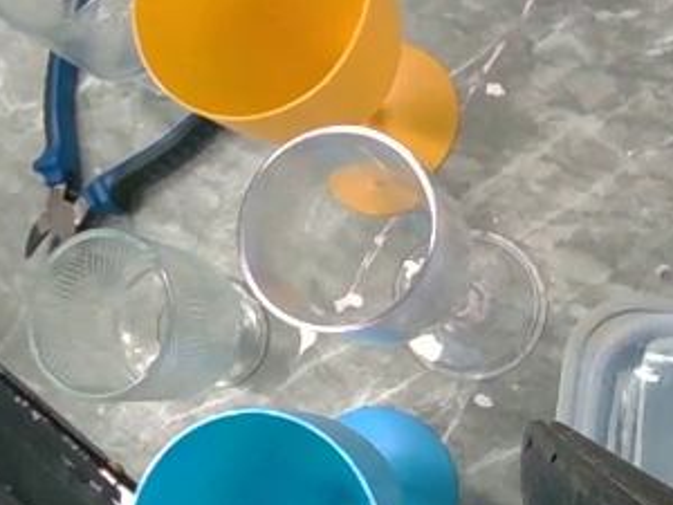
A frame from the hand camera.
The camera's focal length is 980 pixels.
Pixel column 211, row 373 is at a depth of 416 millimetres.
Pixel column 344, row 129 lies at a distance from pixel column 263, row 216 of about 32 millimetres.
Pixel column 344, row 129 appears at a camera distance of 254 millimetres.
